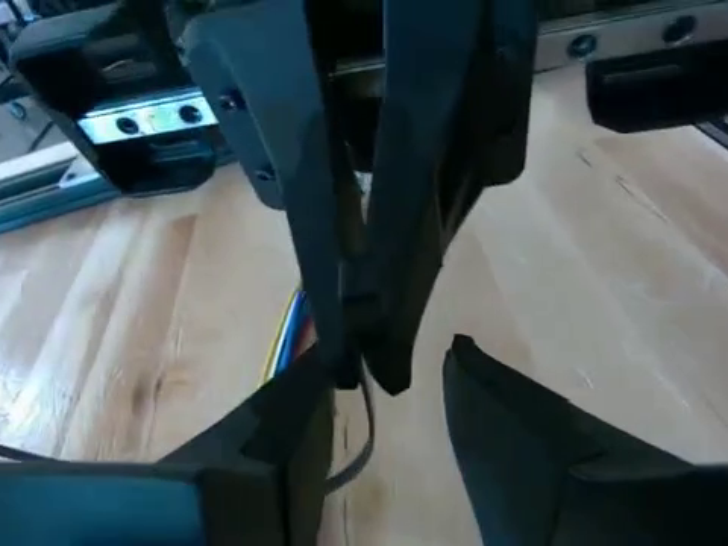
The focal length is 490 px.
estimated depth of the spot at (323, 282) - 85 mm.
lens-to-spot at (678, 185) distance - 258 mm.
the spot at (486, 217) camera range - 276 mm.
relative depth the spot at (181, 281) wrt the spot at (672, 317) - 101 mm.
the spot at (663, 276) camera range - 219 mm.
the spot at (584, 228) distance from lens - 251 mm.
